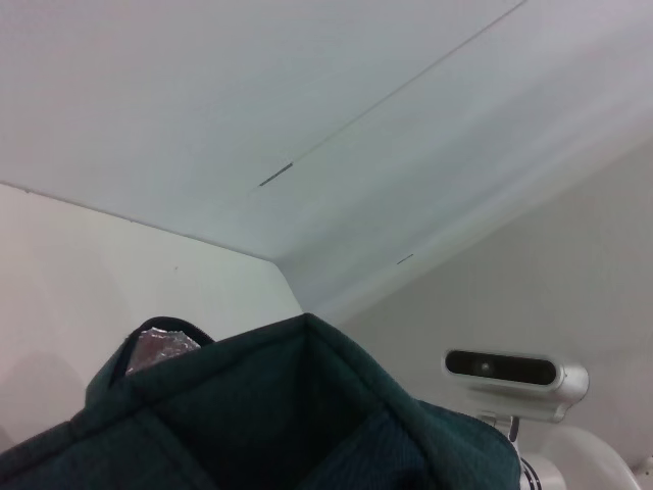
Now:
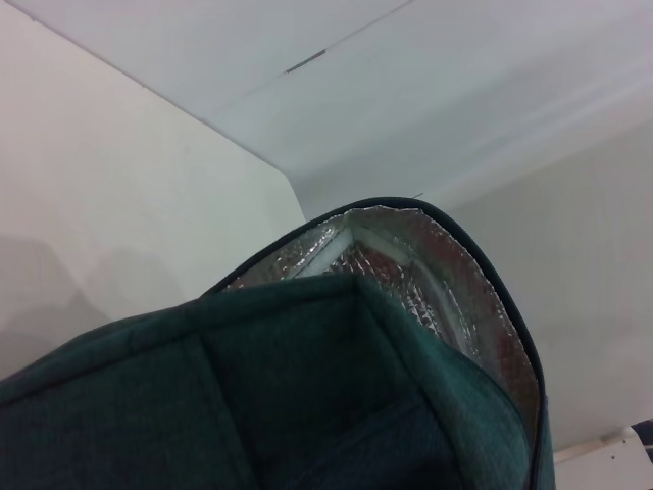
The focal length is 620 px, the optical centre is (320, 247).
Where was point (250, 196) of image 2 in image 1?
[240, 295]
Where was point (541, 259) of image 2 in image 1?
[536, 301]
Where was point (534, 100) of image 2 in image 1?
[497, 164]
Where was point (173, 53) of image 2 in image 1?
[154, 192]
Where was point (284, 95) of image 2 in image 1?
[260, 203]
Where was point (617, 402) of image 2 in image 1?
[632, 433]
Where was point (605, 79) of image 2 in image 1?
[561, 136]
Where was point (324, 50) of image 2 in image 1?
[293, 162]
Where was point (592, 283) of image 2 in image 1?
[588, 318]
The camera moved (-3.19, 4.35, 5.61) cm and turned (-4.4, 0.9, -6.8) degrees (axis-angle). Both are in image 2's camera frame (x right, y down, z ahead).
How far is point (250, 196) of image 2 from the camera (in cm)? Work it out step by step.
Match in image 1: (240, 295)
Lens distortion: small
With the camera's turn undone = (240, 295) rotated by (4.4, -0.9, 6.8) degrees = (228, 237)
Shift in y = 237 - 196 = 41 px
Pixels from centre = 237 - 247 = -10 px
Depth = (focal length * move down - pixels from centre * move ahead) / shift = (620 * 4.35 - (-10) * 5.61) / 41 = (2697 - (-56.1)) / 41 = 2753.1 / 41 = 67.1 cm
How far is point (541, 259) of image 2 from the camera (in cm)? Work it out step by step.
Match in image 1: (536, 301)
Lens distortion: small
With the camera's turn undone = (536, 301) rotated by (4.4, -0.9, 6.8) degrees = (519, 278)
Shift in x = 519 - 541 = -22 px
Pixels from centre = 519 - 320 = 199 px
Depth = (focal length * move right - pixels from centre * move ahead) / shift = (620 * (-3.19) - 199 * 5.61) / (-22) = (-1977.8 - 1116.39) / (-22) = -3094.19 / (-22) = 140.6 cm
